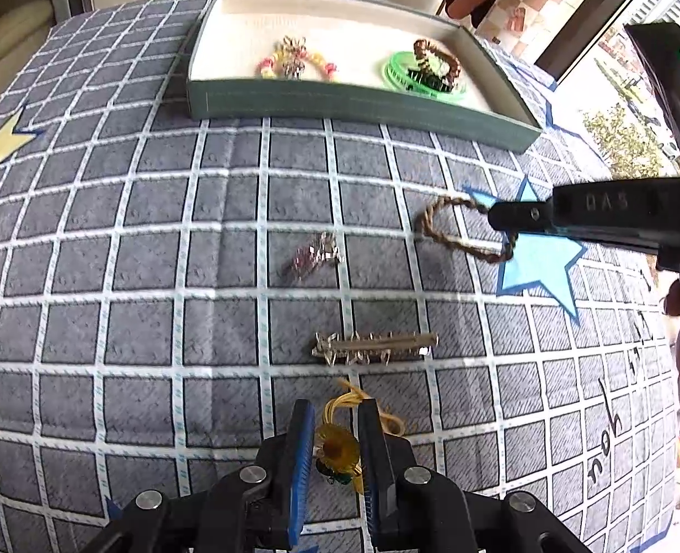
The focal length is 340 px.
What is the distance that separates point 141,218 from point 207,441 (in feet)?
0.417

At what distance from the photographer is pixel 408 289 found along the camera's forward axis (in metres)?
0.190

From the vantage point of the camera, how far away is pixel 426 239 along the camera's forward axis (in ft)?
0.682

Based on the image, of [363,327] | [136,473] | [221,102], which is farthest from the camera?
[221,102]

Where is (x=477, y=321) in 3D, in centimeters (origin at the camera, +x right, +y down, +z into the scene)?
(8.4, 2.6, 19.4)

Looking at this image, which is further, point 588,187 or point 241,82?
point 241,82

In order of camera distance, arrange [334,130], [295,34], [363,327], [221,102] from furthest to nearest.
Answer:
[295,34], [334,130], [221,102], [363,327]

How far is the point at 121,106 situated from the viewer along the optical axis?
203 millimetres

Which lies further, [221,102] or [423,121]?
[423,121]

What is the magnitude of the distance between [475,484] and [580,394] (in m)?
0.115

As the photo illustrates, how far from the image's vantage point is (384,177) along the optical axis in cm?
22.1

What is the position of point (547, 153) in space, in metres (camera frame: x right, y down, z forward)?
(0.221, -0.141, 0.302)

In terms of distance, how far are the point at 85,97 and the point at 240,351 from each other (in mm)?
262

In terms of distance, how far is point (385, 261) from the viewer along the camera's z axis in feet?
0.637

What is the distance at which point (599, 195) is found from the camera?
0.091 metres

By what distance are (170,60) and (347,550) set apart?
384 mm

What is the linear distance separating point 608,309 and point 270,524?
316 mm

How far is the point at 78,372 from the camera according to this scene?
0.424 feet

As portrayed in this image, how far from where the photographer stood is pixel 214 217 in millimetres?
181

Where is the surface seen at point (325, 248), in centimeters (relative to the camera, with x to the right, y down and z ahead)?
(-0.8, -1.6, 18.6)

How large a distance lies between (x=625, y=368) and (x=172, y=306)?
35.2 cm

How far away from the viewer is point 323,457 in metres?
0.114

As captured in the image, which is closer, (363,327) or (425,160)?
(363,327)
